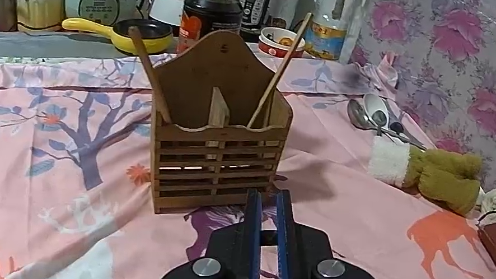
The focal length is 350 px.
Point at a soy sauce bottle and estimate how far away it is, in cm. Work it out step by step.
Location: (211, 7)
Edges: (183, 3), (242, 12)
Apparent span = √((242 - 183)² + (12 - 3)²) = 60 px
True span ≈ 7.0 cm
Distance = focal length · true span / apparent span = 350 · 7.0 / 60 = 40.8 cm
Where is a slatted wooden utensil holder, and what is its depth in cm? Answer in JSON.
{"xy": [220, 136], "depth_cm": 35.1}
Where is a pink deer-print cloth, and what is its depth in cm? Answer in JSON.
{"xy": [15, 181], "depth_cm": 33.5}
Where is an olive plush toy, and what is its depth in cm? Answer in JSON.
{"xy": [441, 175], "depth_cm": 46.6}
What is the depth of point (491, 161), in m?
0.580
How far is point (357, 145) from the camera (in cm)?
59.2
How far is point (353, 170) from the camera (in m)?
0.504
